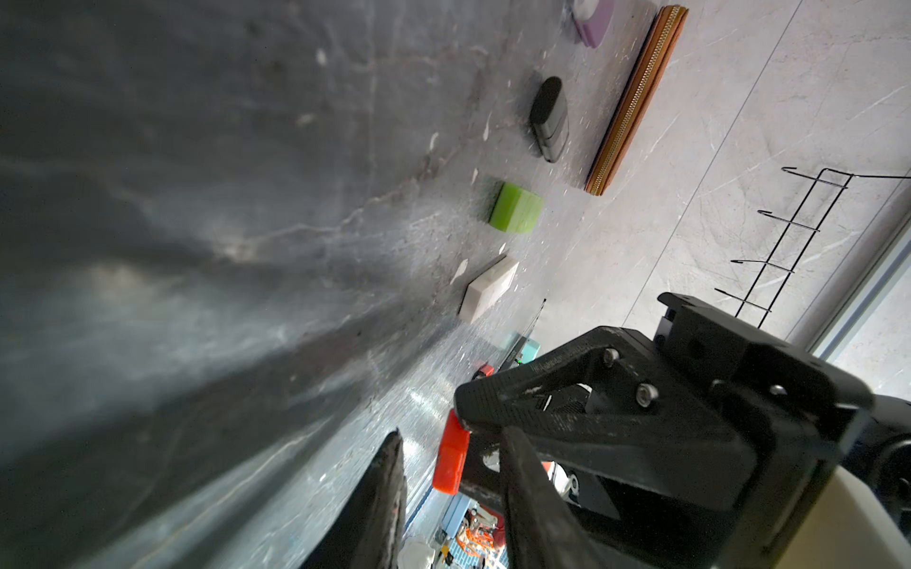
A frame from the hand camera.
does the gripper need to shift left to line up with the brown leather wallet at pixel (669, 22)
No.

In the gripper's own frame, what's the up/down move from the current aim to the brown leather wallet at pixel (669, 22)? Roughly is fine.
Up by 0.15 m.

